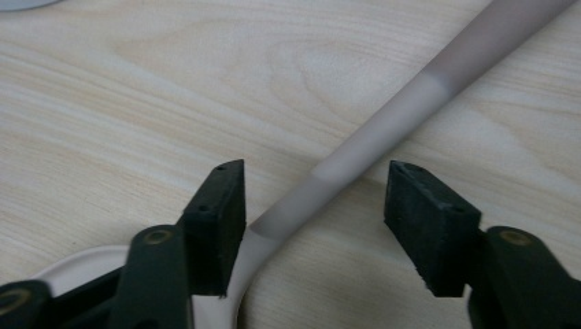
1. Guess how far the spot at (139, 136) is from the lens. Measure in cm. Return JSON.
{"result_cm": 13.5}
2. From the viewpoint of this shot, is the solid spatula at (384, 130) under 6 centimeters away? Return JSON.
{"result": false}
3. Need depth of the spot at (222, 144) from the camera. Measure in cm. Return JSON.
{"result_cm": 12.8}
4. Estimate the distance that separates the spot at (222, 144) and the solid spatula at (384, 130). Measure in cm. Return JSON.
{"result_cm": 6.7}
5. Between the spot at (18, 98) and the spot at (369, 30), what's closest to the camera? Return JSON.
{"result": "spot at (369, 30)"}
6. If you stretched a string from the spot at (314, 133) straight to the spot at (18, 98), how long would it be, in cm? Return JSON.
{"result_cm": 14.8}
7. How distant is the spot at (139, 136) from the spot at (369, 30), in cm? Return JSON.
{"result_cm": 11.0}
